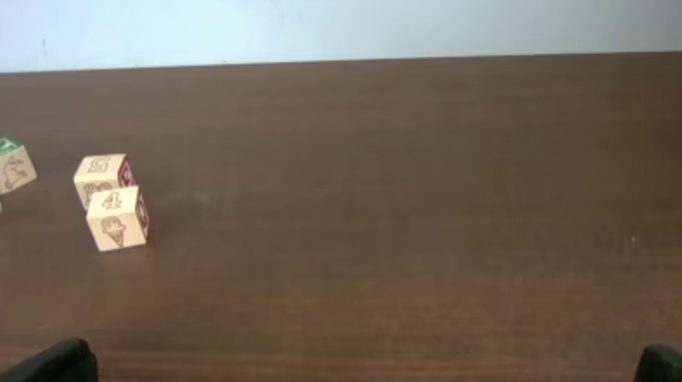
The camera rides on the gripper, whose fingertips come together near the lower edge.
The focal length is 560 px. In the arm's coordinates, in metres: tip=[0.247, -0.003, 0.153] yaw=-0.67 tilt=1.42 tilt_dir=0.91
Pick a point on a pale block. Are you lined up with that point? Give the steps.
Pale block: pixel (118, 220)
Where the gripper would land, going straight down: below the picture
Offset right in the picture ≈ -0.164 m
Offset up in the picture ≈ 0.222 m
Picture right, in the arm's axes = (cos(yaw), sin(yaw)) = (cos(-0.67), sin(-0.67)) = (0.784, -0.621)
Picture up, in the arm's axes = (-sin(yaw), cos(yaw)) = (0.621, 0.784)
Move = offset right × picture right + offset up × picture up = -0.164 × (0.784, -0.621) + 0.222 × (0.621, 0.784) = (0.009, 0.276) m
New position = tip + move = (0.247, -0.003) + (0.009, 0.276) = (0.256, 0.273) m
Distance to move = √(0.009² + 0.276²) = 0.276 m
Lined up (within 0.02 m)? 0.276 ≥ 0.02, so no
